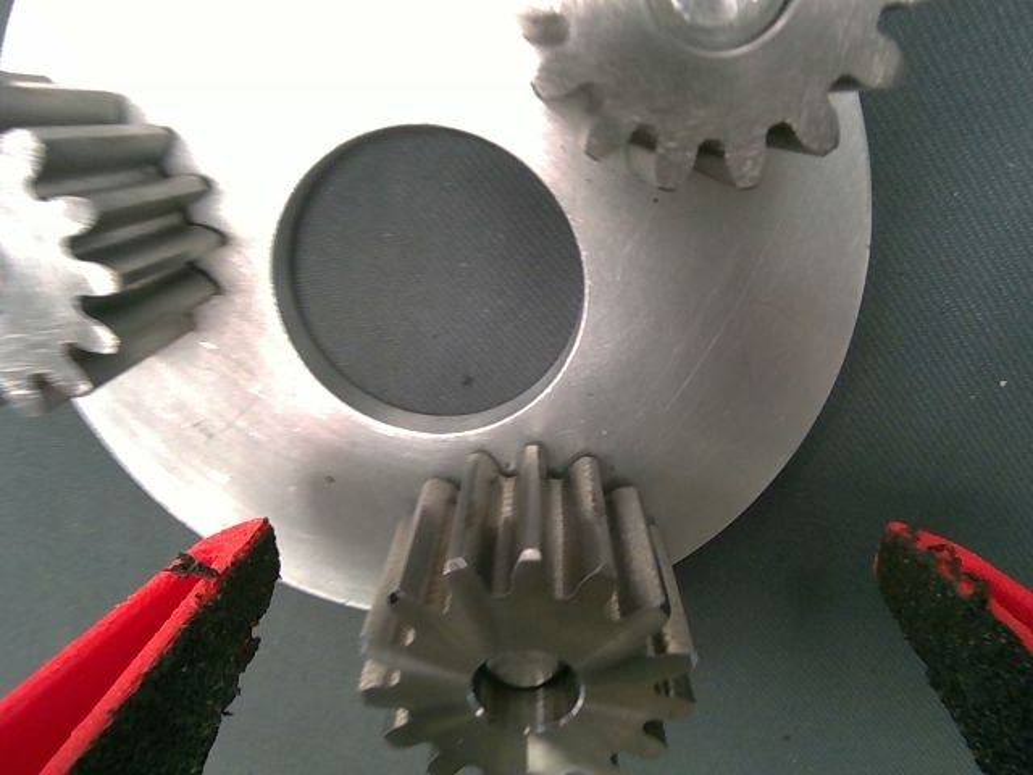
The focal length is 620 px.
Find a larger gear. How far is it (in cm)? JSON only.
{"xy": [530, 624], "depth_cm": 8.5}
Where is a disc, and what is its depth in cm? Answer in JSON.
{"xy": [712, 356], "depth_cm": 10.4}
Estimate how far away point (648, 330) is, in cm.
10.3
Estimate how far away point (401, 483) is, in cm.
11.6
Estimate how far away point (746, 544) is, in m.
0.13
